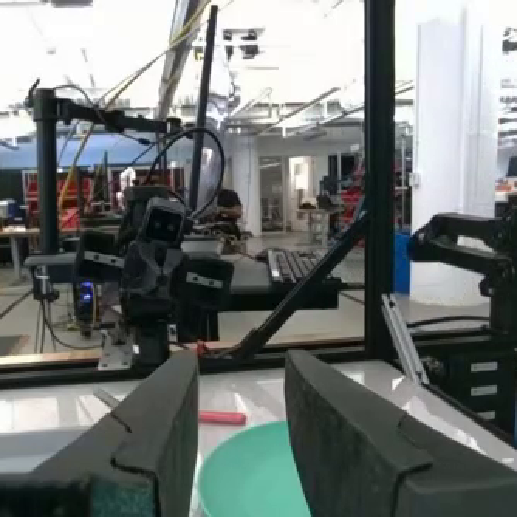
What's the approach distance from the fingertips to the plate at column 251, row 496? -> Something like 8.2 inches.
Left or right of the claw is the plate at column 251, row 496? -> Confirmed: right.
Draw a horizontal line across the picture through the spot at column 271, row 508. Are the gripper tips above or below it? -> In the picture, the gripper tips are above the spot at column 271, row 508.
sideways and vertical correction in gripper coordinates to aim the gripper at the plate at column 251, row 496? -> It's 1.2 inches right and 9.0 inches down in the gripper's frame.
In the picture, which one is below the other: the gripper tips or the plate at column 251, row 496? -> In the picture, the plate at column 251, row 496 is below the gripper tips.
